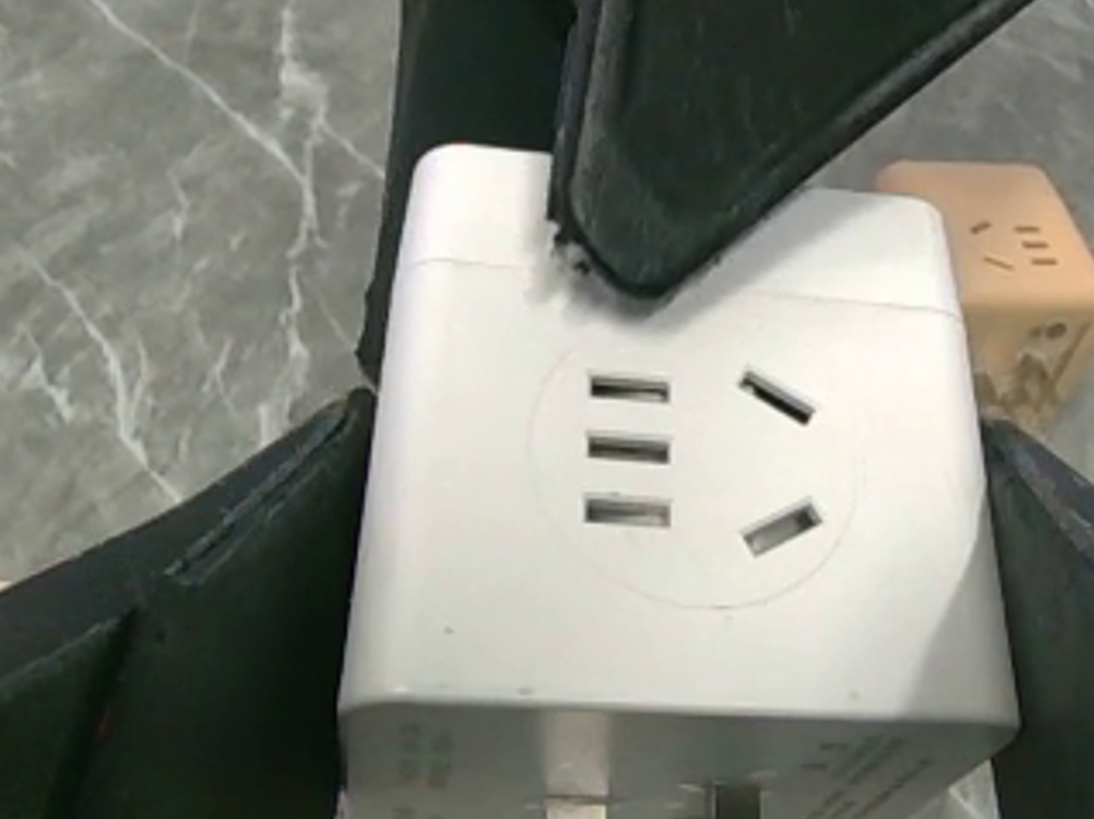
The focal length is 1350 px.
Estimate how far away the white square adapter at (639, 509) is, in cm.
12.3
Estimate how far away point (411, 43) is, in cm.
20.7
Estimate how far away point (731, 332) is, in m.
0.13
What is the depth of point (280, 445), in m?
0.13
